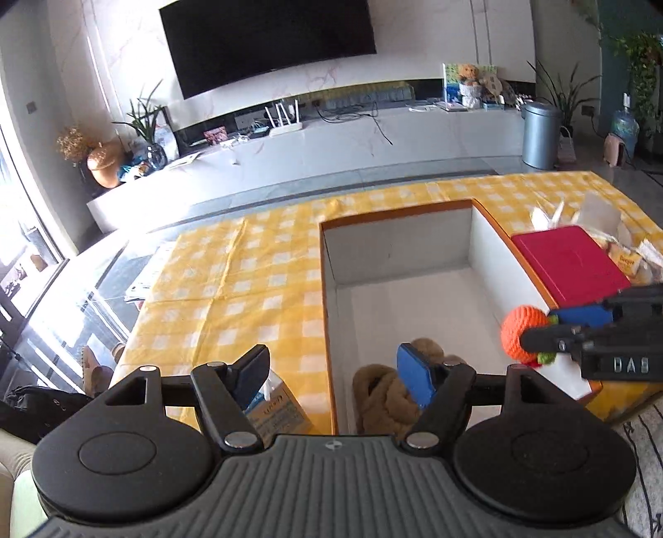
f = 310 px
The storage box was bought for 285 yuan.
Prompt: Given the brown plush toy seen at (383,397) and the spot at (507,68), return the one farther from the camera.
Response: The spot at (507,68).

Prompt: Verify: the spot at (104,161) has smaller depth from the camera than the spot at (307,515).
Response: No.

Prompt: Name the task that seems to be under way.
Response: Placing items into a box

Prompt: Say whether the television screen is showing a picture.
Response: No, the screen is dark.

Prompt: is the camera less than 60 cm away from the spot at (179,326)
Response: Yes.

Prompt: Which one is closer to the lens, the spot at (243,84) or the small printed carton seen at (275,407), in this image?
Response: The small printed carton seen at (275,407).

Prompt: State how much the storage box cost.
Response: 285 yuan

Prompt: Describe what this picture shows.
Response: Black gripper arms reach over an open box holding a brown plush item, on a table with a yellow checked cloth in a living room.

